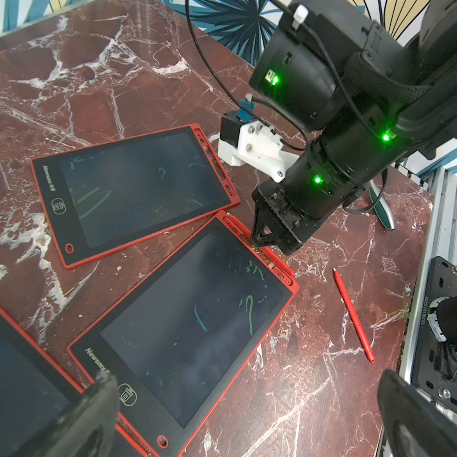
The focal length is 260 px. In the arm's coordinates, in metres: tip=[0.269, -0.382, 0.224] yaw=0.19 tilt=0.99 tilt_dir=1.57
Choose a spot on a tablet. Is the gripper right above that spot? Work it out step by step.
Tablet: at (122, 191)
Spot straight below the gripper: (193, 382)
Offset right in the picture ≈ -0.110 m
Offset up in the picture ≈ 0.202 m
Picture right, in the arm's axes = (cos(yaw), sin(yaw)) = (cos(0.19), sin(0.19)) = (0.982, 0.189)
Picture up, in the arm's axes = (-sin(yaw), cos(yaw)) = (-0.189, 0.982)
Move = offset right × picture right + offset up × picture up = -0.110 × (0.982, 0.189) + 0.202 × (-0.189, 0.982) = (-0.146, 0.178) m
New position = tip + move = (0.269, -0.382) + (-0.146, 0.178) = (0.123, -0.204) m
Distance to move = √((-0.146)² + 0.178²) = 0.230 m
Lined up (within 0.02 m)? 0.230 ≥ 0.02, so no
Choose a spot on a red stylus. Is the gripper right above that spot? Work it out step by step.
Red stylus: at (338, 278)
Spot straight below the gripper: (193, 382)
Offset right in the picture ≈ 0.187 m
Offset up in the picture ≈ 0.119 m
Picture right, in the arm's axes = (cos(yaw), sin(yaw)) = (cos(0.19), sin(0.19)) = (0.982, 0.189)
Picture up, in the arm's axes = (-sin(yaw), cos(yaw)) = (-0.189, 0.982)
Move = offset right × picture right + offset up × picture up = 0.187 × (0.982, 0.189) + 0.119 × (-0.189, 0.982) = (0.161, 0.152) m
New position = tip + move = (0.269, -0.382) + (0.161, 0.152) = (0.430, -0.230) m
Distance to move = √(0.161² + 0.152²) = 0.221 m
Lined up (within 0.02 m)? 0.221 ≥ 0.02, so no
